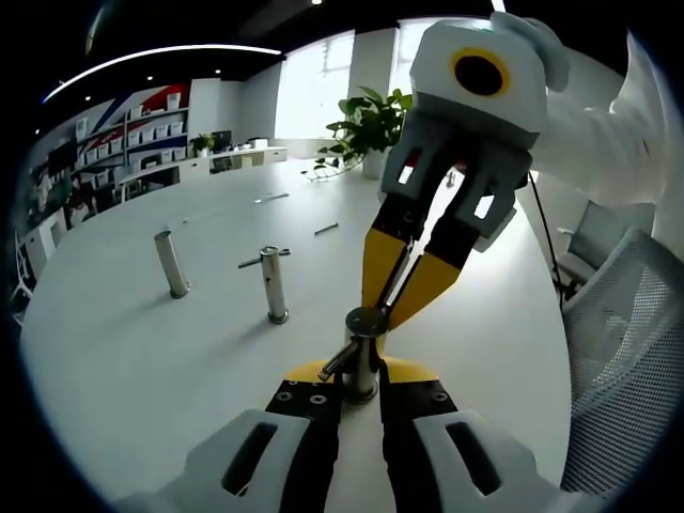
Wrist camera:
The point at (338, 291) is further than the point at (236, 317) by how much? Around 4.7 cm deeper.
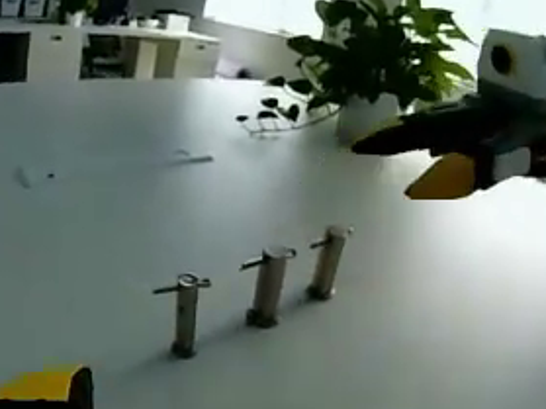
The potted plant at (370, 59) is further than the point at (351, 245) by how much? Around 35.3 cm deeper.
